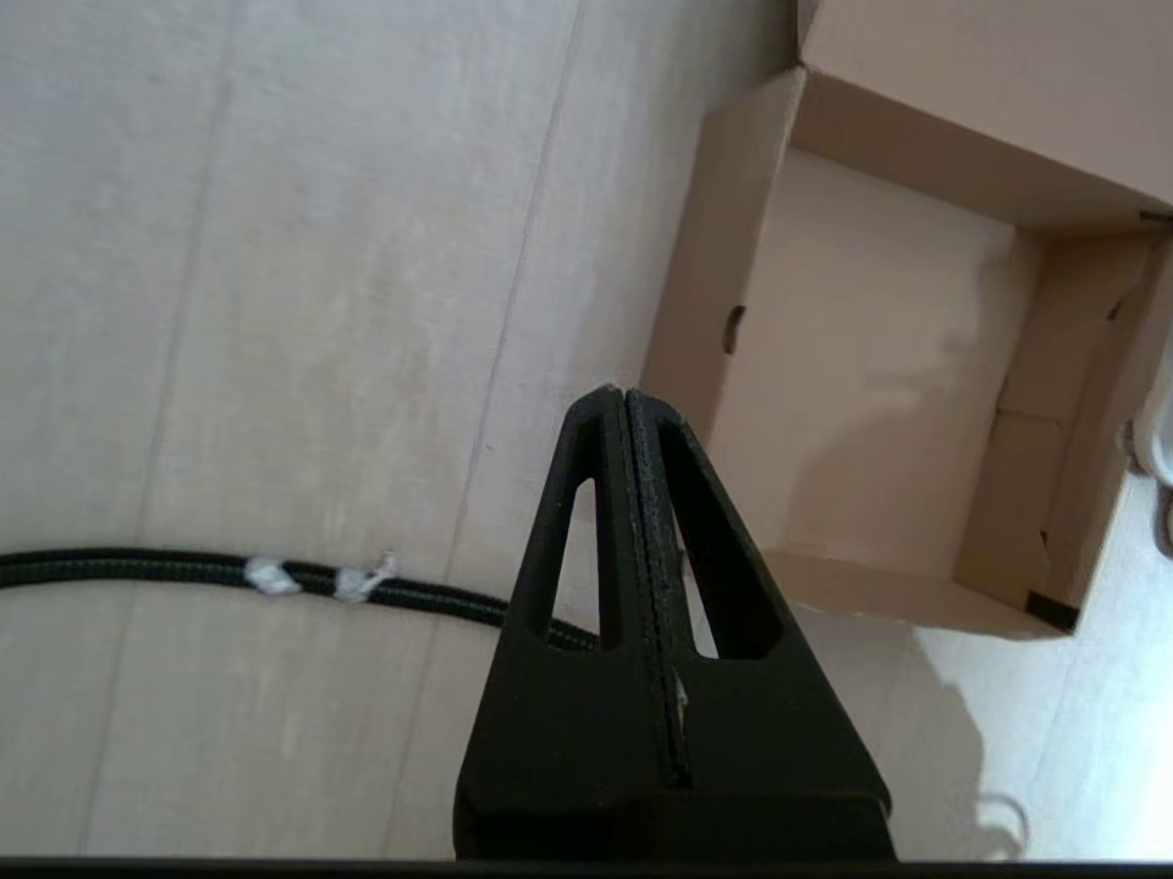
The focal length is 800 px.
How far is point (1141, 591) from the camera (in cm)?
75.5
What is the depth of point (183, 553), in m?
0.500
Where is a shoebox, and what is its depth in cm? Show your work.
Location: (958, 184)
Edge pixels: (682, 219), (1167, 337)
Size in the image = √((1167 − 682)² + (337 − 219)²) = 499 px
True size ≈ 34.6 cm
Distance from the camera = focal length × true size / size in the image = 800 × 34.6 / 499 = 55.5 cm
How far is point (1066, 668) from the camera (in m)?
0.744
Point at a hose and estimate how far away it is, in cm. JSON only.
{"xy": [116, 563], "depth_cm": 48.7}
